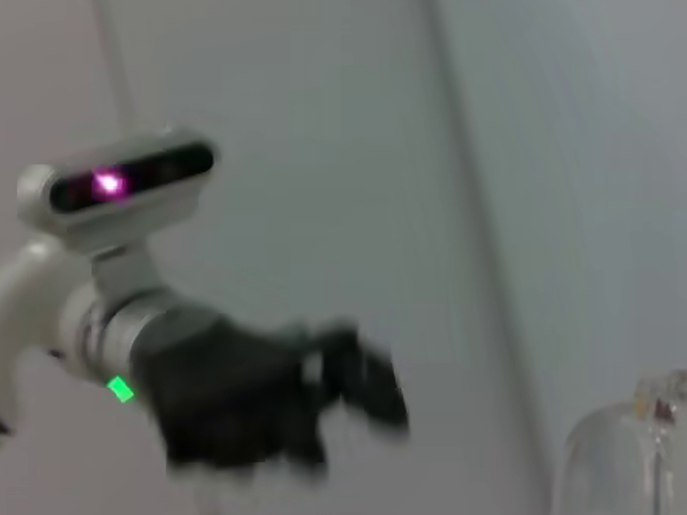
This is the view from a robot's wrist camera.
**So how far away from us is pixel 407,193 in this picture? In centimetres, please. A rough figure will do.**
~102cm.

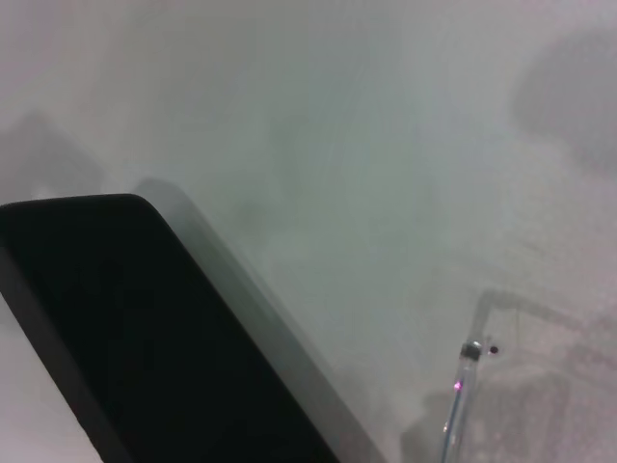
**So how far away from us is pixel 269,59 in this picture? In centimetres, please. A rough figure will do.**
~27cm.

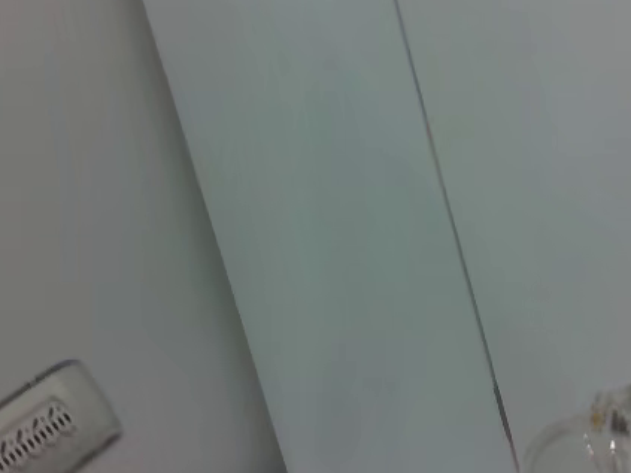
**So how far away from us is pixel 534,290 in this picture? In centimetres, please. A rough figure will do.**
~65cm.

